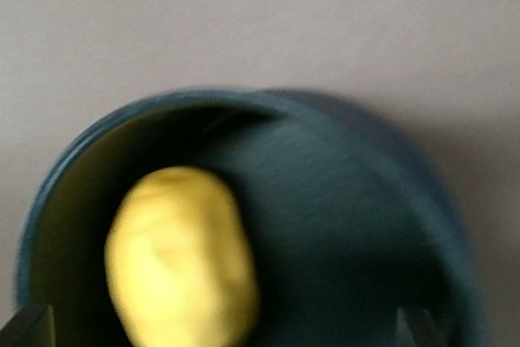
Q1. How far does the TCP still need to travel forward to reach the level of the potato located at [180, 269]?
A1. About 8.0 centimeters.

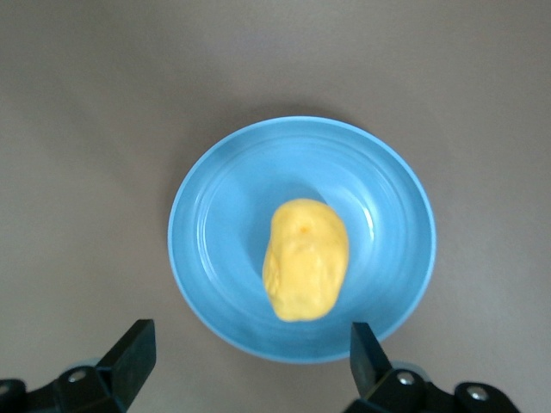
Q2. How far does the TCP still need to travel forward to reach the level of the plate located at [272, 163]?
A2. About 9.4 centimeters.

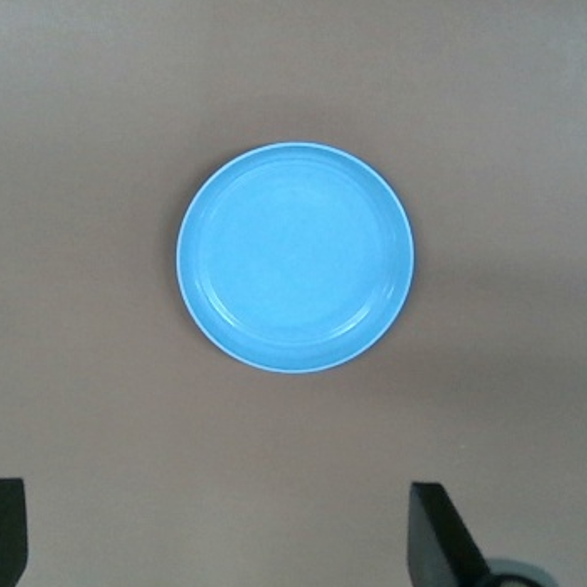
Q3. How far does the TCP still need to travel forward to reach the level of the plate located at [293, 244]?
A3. About 40.0 centimeters.

